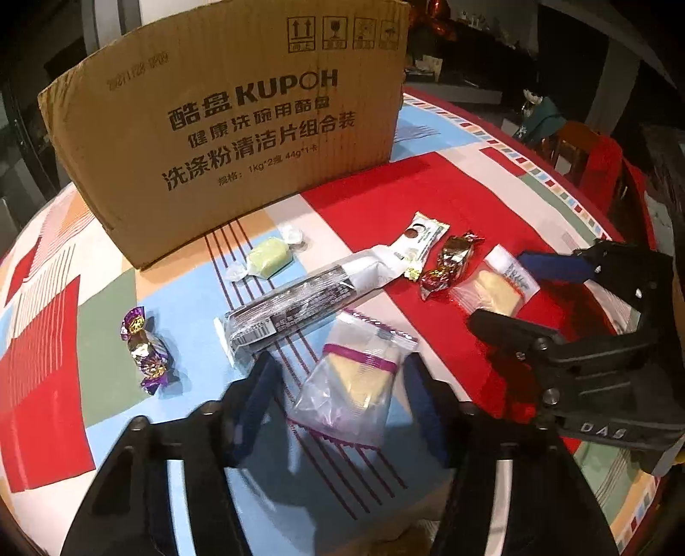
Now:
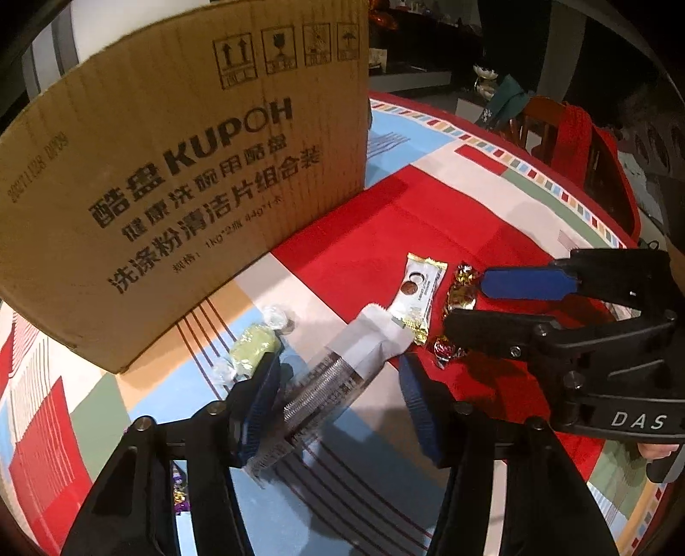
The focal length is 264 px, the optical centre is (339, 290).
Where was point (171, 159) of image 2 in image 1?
[240, 93]
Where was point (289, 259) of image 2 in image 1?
[314, 200]
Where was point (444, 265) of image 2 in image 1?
[446, 226]
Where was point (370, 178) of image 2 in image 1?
[397, 155]
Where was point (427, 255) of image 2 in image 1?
[434, 217]
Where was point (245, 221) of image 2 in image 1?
[285, 158]
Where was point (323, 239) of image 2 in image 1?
[347, 191]
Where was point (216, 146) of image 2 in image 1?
[276, 92]
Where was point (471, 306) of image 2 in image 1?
[463, 255]
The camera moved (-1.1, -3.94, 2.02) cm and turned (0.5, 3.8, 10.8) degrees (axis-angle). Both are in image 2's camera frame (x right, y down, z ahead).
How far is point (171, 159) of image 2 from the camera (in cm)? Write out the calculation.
Same point in image 1: (240, 93)
Lens distortion: too large to triangulate
Estimated depth ~ 8.0 cm
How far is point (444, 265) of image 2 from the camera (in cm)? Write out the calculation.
Same point in image 1: (446, 226)
Lens distortion: too large to triangulate
Estimated depth ~ 15.1 cm
